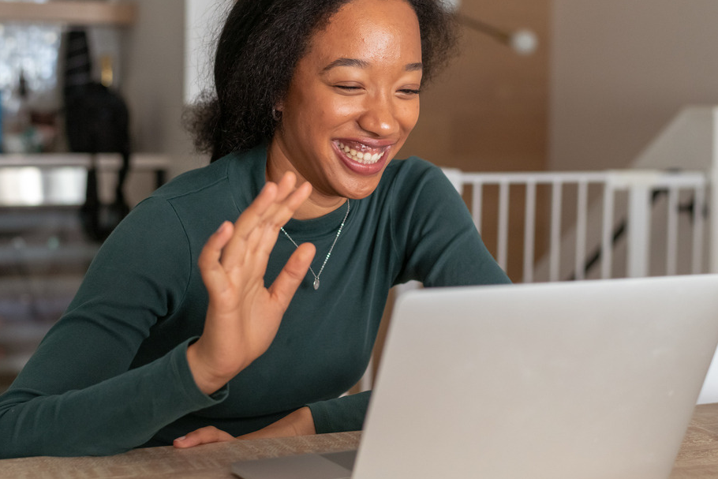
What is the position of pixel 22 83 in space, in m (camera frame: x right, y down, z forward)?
(-1.21, -0.56, 3.48)

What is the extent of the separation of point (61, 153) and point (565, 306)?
3.05 m

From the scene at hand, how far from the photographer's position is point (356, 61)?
117 cm

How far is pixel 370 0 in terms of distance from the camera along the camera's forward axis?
1202 mm

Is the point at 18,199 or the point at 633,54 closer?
the point at 18,199

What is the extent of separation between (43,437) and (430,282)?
0.59m

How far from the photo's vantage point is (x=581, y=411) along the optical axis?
2.48 feet

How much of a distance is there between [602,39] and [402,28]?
3.44 metres

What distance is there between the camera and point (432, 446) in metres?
0.71

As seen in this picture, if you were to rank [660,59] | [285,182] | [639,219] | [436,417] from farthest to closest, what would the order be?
[660,59], [639,219], [285,182], [436,417]

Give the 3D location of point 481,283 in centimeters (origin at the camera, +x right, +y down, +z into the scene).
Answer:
(16, 6, 130)

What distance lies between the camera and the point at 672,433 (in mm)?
824

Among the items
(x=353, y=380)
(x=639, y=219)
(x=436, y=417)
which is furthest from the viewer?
(x=639, y=219)

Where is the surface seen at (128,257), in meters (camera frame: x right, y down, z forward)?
(-0.26, 0.02, 1.10)

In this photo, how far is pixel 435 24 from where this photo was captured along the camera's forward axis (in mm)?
1437

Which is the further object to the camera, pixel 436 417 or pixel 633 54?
pixel 633 54

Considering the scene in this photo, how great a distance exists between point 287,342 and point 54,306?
2.25m

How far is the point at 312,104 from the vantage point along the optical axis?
1.20m

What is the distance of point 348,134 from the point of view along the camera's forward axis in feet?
3.94

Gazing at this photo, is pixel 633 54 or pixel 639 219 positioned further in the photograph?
pixel 633 54

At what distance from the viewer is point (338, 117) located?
46.8 inches

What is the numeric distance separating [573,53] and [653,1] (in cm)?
60

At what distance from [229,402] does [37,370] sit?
0.27 metres
